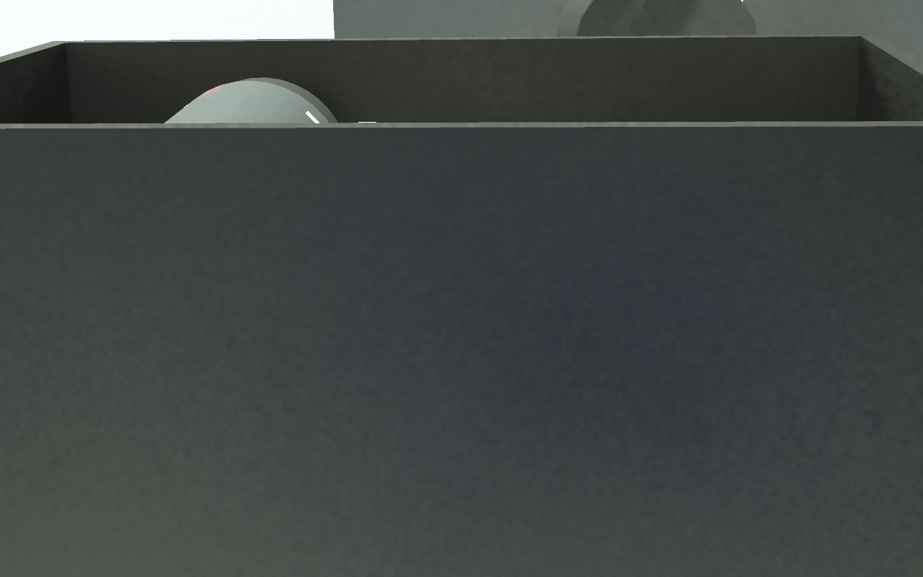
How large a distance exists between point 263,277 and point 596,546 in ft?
0.34

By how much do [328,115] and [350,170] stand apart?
16.7cm

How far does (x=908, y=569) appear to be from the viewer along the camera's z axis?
14.06 inches

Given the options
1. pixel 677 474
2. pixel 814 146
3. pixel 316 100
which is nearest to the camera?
pixel 814 146

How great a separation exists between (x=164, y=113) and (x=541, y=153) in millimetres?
244

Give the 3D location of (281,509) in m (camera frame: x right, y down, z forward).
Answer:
(-0.045, 0.055, 0.368)

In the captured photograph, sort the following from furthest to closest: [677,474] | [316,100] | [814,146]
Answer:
[316,100] → [677,474] → [814,146]

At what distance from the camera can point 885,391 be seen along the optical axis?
346mm

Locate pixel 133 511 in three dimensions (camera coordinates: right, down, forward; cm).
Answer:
(-8.3, 5.7, 37.3)

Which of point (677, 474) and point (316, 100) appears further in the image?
point (316, 100)

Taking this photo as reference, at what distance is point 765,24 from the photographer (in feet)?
3.50

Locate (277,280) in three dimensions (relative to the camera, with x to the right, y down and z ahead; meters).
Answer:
(-0.044, -0.002, 0.352)

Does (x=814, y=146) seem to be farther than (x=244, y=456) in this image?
No

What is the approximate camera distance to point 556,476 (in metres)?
0.36

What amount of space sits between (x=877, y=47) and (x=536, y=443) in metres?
0.21

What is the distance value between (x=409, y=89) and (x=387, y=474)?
205 millimetres

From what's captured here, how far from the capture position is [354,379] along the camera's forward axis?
35.7 centimetres

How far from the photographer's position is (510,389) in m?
0.35

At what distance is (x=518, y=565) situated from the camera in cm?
36.6

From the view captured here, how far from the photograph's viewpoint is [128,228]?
1.156 feet

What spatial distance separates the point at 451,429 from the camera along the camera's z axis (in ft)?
1.18

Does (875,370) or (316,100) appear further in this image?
(316,100)

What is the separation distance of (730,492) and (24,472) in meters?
0.18
